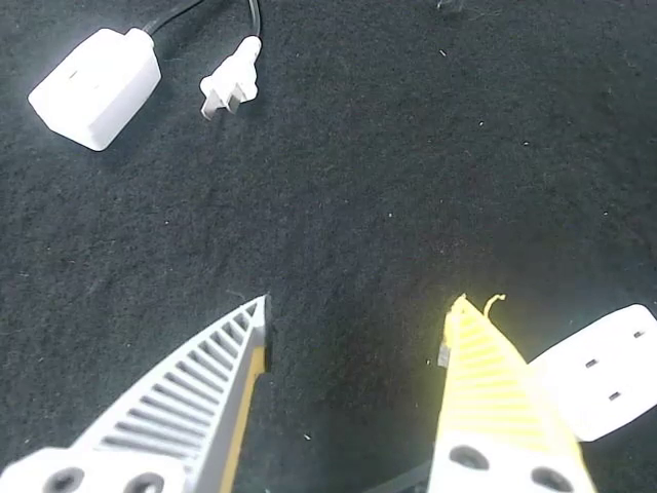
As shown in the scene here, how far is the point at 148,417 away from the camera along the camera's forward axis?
8.5 centimetres

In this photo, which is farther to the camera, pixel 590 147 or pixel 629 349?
pixel 590 147

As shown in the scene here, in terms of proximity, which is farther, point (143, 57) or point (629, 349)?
point (143, 57)

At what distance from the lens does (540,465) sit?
2.91 inches

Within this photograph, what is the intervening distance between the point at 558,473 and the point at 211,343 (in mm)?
70

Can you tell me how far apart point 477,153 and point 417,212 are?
0.045 meters

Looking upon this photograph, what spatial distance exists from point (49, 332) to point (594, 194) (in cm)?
23.1

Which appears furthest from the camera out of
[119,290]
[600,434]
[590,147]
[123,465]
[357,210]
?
[590,147]

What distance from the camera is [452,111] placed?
0.744 ft

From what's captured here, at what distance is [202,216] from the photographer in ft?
0.633

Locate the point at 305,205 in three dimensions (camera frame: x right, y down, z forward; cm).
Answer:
(-0.5, -1.4, 19.9)

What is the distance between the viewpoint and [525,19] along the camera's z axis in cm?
25.8

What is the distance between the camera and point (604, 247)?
199 mm

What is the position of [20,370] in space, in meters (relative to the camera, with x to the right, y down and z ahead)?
(-0.103, 0.046, 0.164)

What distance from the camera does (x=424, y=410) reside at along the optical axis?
0.167 m

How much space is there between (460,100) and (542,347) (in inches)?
4.80

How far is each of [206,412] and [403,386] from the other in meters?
0.101

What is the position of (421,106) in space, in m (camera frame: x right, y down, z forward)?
(0.051, -0.065, 0.227)

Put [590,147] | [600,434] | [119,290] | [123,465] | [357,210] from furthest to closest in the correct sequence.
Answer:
[590,147]
[357,210]
[119,290]
[600,434]
[123,465]

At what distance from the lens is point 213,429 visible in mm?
83

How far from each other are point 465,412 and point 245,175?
5.54 inches

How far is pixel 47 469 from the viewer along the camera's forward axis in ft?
0.225

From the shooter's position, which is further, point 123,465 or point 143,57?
point 143,57
